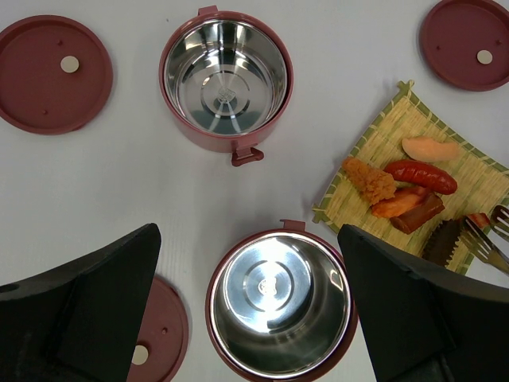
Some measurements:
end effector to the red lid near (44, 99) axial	240 millimetres
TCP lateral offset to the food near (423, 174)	right: 207 millimetres
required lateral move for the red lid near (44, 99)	left
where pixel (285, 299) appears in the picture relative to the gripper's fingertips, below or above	below
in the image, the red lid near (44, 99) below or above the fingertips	above
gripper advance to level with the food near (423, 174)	183 millimetres
